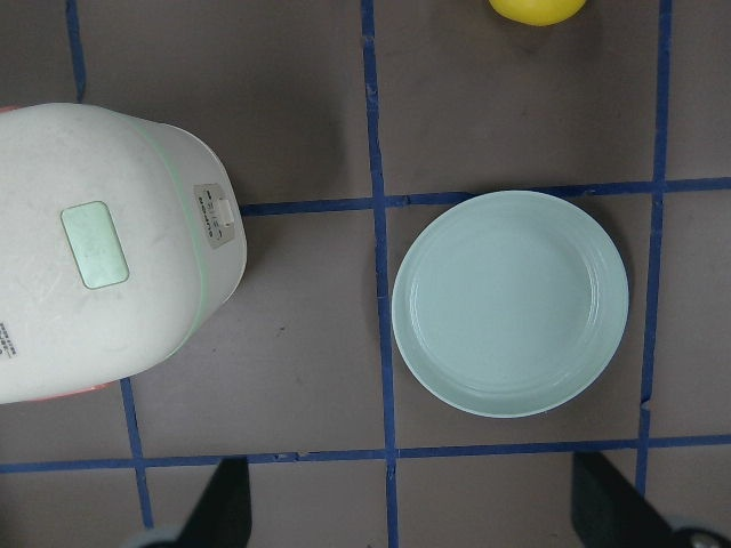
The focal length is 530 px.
Test: the pale green button width greater than 60 mm?
Answer: No
Distance of the pale green button from the lens? Roughly is fine.
Answer: In camera coordinates, the pale green button has a depth of 282 mm.
